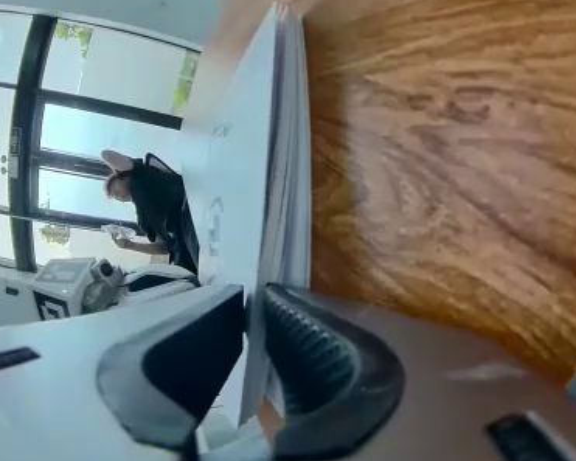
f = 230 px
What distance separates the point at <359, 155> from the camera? Around 100 millimeters.
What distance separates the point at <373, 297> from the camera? Around 93 millimeters.
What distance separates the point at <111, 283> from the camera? Around 237 millimeters.
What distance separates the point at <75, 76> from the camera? Around 1671 millimeters.
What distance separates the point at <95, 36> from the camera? Around 1552 millimeters.
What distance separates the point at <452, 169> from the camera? Around 68 millimeters.
